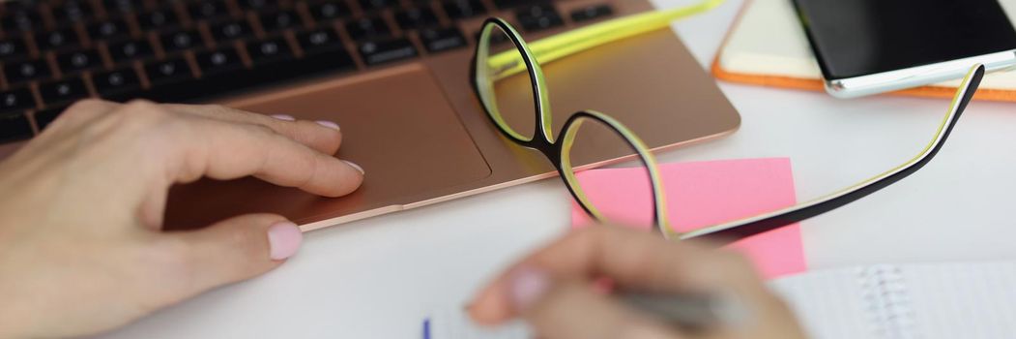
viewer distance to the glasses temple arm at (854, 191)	47 centimetres
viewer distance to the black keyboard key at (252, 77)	53 centimetres
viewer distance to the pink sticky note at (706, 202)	49 centimetres
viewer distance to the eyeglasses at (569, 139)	47 centimetres
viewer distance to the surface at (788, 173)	50 centimetres
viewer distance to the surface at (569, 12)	56 centimetres
